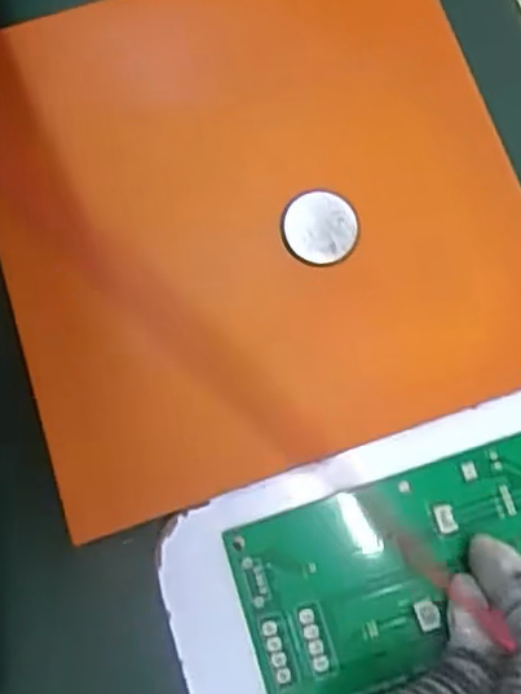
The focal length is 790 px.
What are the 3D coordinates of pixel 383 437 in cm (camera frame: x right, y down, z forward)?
(4.5, 3.1, 30.7)

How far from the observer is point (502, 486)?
304 millimetres

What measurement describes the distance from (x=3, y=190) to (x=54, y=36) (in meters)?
0.067

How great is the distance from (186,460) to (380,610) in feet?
0.277

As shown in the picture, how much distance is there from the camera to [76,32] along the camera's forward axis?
0.303m

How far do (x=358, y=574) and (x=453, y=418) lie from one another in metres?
0.065

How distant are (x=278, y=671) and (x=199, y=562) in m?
0.044

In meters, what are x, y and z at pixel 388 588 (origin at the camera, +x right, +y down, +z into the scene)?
(0.044, 0.081, 0.301)

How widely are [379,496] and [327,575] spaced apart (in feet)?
0.107

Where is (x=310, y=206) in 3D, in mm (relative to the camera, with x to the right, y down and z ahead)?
(19, -55, 302)

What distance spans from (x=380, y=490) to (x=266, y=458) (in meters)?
0.043

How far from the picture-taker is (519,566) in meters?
0.276

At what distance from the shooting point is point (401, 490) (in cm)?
30.5

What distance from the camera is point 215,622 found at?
30.1 centimetres

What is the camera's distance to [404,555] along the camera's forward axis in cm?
30.3

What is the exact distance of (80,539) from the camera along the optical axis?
0.296 meters

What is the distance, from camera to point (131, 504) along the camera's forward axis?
0.299m

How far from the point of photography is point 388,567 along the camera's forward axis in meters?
0.302
